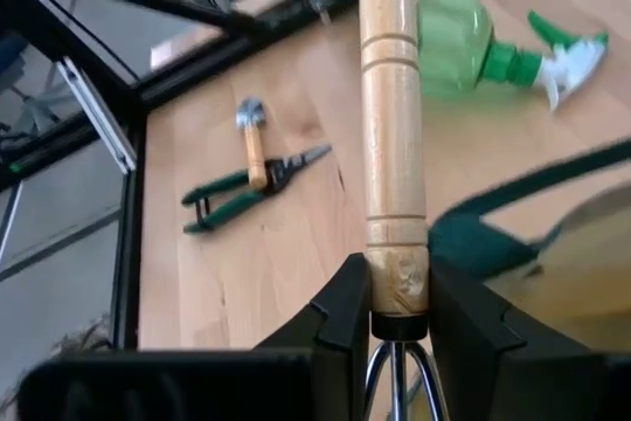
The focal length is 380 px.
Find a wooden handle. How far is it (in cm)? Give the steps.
Position in the image: (396, 253)
Endpoints: (366, 158), (422, 157)
Apparent size = sqrt((422 - 366)**2 + (158 - 157)**2) = 56 px
True size ~ 1.5 cm
Distance from the camera = focal length * true size / apparent size = 380 * 1.5 / 56 = 10.2 cm
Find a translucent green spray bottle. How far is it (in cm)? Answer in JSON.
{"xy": [464, 57], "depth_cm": 31.9}
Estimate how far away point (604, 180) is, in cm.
27.9
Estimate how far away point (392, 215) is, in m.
0.10
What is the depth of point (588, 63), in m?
0.32
